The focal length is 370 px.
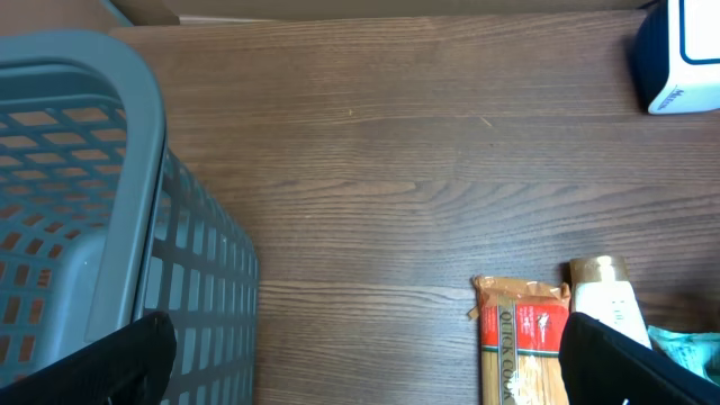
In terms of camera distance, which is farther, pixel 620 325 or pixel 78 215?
pixel 78 215

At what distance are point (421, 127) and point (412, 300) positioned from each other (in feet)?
0.701

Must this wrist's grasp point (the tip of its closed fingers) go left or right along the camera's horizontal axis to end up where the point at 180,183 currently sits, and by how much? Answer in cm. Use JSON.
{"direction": "left", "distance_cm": 11.2}

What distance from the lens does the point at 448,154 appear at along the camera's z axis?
0.449 meters

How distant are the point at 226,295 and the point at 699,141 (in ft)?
1.782

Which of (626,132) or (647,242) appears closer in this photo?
(647,242)

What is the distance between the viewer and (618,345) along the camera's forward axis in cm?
6.9

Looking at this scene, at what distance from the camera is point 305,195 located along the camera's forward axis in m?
0.451

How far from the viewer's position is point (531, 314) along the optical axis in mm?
351

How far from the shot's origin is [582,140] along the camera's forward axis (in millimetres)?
439

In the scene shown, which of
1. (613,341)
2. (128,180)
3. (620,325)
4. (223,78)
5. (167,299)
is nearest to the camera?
(613,341)

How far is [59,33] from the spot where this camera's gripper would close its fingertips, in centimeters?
22.5

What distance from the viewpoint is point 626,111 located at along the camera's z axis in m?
0.444

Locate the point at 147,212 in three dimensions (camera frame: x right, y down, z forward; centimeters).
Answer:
(-9.3, 0.4, 15.8)

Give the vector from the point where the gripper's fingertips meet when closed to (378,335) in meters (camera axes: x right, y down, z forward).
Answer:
(0.019, 0.108, 0.297)

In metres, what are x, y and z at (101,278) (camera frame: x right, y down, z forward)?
(-0.105, 0.030, 0.146)

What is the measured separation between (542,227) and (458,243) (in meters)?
0.096

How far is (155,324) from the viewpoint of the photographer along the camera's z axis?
7.9cm

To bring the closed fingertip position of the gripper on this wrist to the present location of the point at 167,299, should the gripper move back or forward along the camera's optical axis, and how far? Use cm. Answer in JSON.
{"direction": "forward", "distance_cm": 10.9}

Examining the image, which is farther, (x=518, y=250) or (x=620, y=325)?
(x=518, y=250)

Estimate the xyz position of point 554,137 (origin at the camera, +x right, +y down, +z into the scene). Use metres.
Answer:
(0.234, -0.080, 0.443)

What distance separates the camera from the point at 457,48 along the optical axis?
496 mm

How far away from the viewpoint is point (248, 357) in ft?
1.189

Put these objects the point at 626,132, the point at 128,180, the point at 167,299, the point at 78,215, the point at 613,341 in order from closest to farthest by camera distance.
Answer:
the point at 613,341 < the point at 128,180 < the point at 167,299 < the point at 78,215 < the point at 626,132

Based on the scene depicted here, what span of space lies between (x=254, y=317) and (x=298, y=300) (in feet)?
0.164

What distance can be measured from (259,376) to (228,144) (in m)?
0.288

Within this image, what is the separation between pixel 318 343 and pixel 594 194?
0.354 meters
